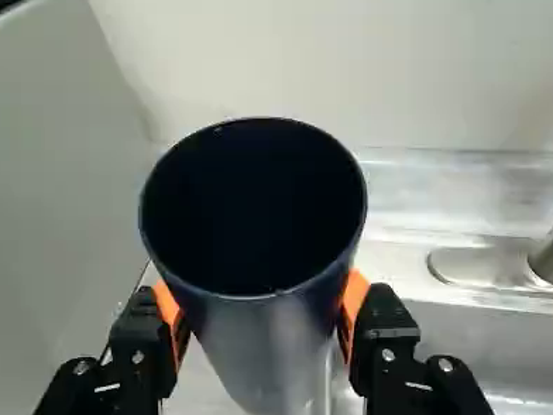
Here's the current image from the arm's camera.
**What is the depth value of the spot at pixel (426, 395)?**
12cm

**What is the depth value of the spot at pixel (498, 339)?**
42cm

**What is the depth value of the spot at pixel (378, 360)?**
12cm

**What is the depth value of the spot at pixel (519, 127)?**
40cm

